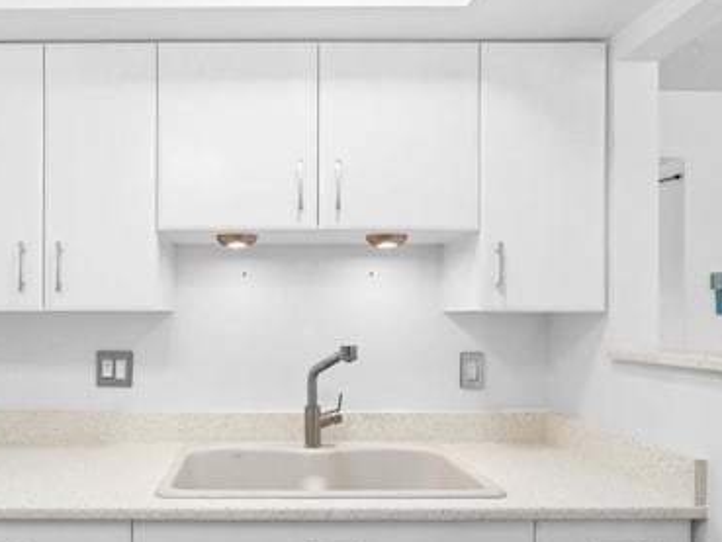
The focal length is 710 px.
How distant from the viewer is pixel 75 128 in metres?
1.89

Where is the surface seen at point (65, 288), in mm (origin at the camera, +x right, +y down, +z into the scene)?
(-816, 47, 1866)

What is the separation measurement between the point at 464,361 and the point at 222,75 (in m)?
1.16

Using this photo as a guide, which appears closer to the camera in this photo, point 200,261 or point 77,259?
point 77,259

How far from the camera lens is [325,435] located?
2245 mm

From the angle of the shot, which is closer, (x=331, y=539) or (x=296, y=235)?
(x=331, y=539)

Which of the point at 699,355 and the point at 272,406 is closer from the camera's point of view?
the point at 699,355

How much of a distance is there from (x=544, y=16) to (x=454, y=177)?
0.45 meters

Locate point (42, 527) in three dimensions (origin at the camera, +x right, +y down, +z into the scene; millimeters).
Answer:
(-701, 566, 1451)

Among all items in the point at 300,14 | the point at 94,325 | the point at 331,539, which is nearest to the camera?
the point at 331,539

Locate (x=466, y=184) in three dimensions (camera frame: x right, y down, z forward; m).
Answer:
(0.28, -0.23, 2.03)

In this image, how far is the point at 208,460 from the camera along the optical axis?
2.07m

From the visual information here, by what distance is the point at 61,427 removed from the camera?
211 cm

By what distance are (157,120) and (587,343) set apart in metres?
1.39

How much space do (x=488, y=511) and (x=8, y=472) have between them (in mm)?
1199

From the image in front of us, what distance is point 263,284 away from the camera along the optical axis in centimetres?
227

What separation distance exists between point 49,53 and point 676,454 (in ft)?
6.18

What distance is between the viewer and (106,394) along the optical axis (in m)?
2.17

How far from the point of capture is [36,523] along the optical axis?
1450 mm

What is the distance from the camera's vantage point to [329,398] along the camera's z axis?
228 centimetres

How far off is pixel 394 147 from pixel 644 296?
0.79 metres

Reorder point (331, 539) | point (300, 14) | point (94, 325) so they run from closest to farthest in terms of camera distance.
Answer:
point (331, 539) < point (300, 14) < point (94, 325)

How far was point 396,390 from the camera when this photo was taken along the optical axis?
2.32m
